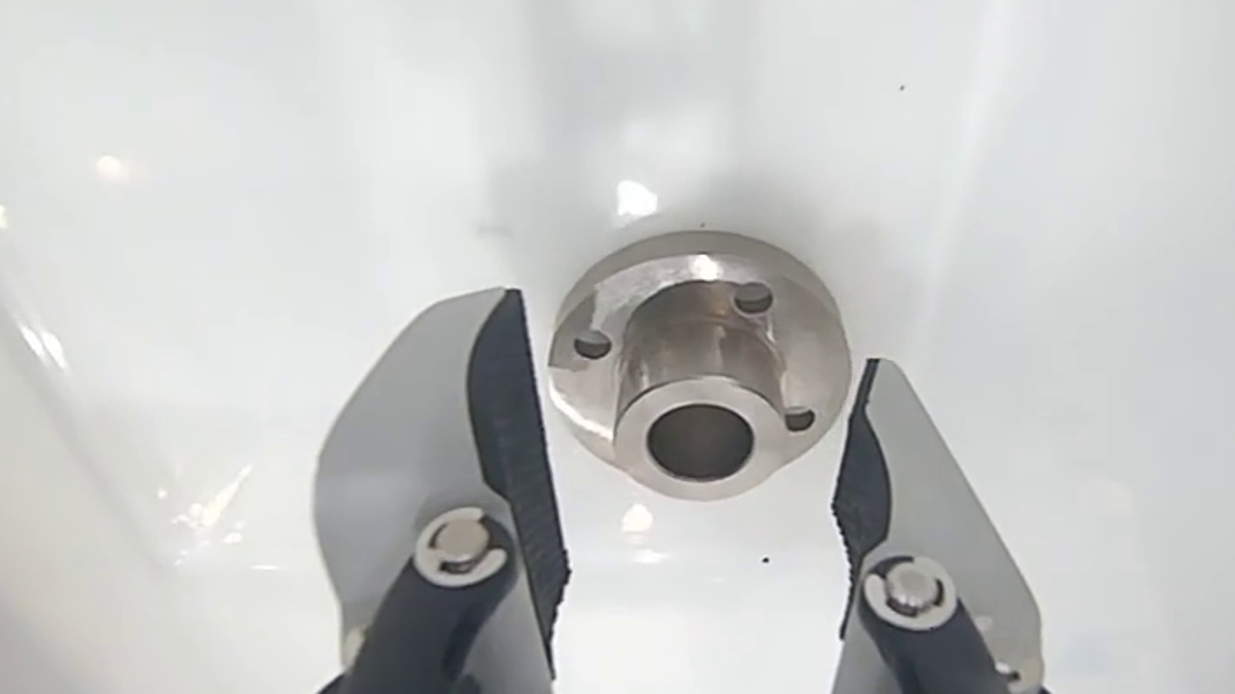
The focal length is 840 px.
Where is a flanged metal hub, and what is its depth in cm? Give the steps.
Position in the image: (701, 357)
Edge pixels: (602, 262), (796, 456)
Apparent size = √((796 - 602)² + (456 - 262)²) = 274 px
Physical size ≈ 4.8 cm
Distance = focal length · physical size / apparent size = 840 · 4.8 / 274 = 14.7 cm
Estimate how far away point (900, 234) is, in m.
0.148
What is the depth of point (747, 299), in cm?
14.7
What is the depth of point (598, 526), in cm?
19.8
